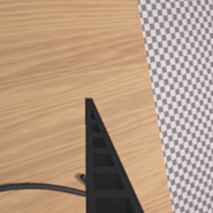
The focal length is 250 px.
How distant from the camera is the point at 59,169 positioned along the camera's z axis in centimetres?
25.7

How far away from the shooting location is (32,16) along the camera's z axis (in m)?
0.231

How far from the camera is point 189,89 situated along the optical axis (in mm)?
1469

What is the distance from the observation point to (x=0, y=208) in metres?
0.230

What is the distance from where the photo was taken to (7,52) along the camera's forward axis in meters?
0.222

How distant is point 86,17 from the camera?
0.851ft

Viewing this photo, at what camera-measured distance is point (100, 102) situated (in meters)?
0.275

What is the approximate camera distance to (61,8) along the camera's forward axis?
0.801 feet
